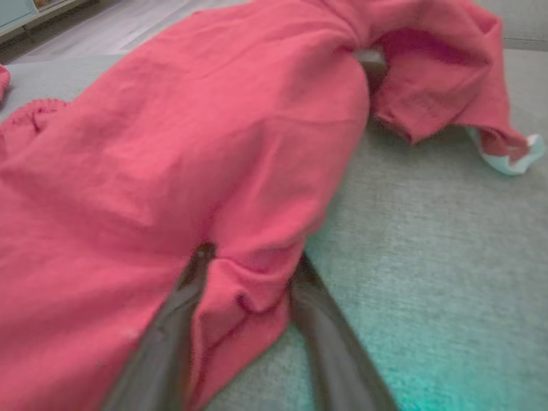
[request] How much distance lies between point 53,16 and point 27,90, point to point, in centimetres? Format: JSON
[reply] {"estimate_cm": 280.2}
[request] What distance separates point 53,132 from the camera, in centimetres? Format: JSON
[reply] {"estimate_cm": 9.5}
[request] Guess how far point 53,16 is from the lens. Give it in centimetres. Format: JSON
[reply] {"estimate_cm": 212.3}
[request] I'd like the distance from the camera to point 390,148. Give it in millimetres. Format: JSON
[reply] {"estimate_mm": 141}
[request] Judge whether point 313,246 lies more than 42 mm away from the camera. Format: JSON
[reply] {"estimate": true}
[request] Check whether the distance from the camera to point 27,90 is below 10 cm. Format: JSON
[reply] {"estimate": false}
